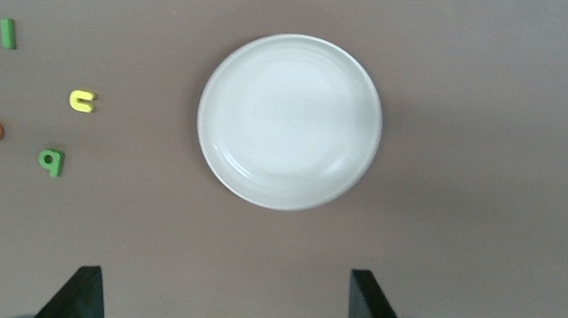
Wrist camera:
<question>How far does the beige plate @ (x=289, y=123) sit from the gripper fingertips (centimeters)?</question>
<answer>It's 32.3cm.</answer>
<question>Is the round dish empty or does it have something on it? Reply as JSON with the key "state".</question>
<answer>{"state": "empty"}</answer>
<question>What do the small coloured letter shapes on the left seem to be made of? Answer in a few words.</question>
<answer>Probably plastic</answer>
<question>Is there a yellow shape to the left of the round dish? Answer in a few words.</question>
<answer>Yes, there is.</answer>
